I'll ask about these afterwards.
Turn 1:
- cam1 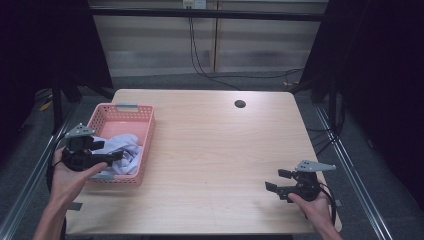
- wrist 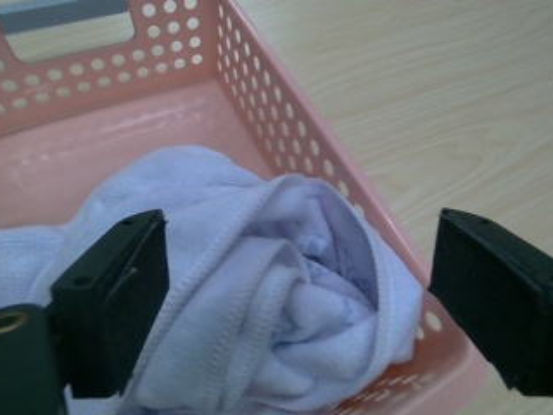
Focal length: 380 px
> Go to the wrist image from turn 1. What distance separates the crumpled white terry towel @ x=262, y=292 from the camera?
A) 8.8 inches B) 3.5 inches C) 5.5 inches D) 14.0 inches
C)
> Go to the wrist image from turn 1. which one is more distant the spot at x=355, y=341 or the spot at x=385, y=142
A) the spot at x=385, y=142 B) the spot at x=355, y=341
A)
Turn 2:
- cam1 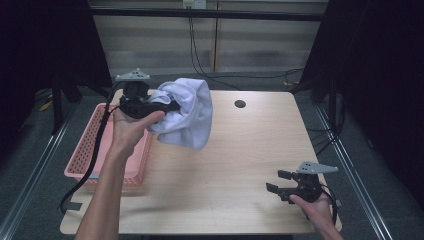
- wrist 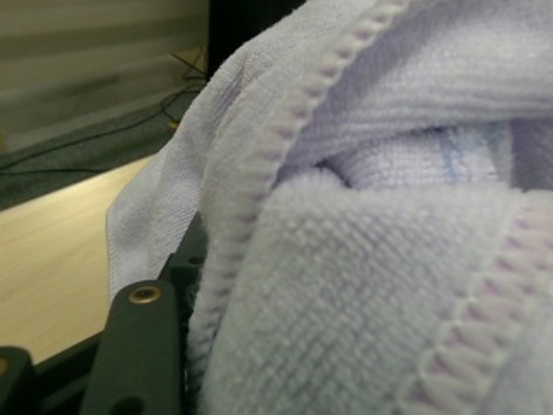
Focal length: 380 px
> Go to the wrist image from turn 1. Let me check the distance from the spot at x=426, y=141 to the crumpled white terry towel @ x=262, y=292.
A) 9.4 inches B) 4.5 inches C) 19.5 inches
A)
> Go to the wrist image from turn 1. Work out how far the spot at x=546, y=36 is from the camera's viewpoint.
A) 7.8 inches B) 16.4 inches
B)
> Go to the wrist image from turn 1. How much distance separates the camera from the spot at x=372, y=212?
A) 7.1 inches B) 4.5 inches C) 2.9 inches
A)
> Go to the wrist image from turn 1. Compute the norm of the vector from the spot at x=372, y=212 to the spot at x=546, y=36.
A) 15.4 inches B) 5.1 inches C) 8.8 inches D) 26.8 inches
A)
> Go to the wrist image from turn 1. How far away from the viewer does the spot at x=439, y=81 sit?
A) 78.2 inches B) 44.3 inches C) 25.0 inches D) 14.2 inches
D)
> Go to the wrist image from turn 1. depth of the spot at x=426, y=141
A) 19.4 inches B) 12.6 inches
B)
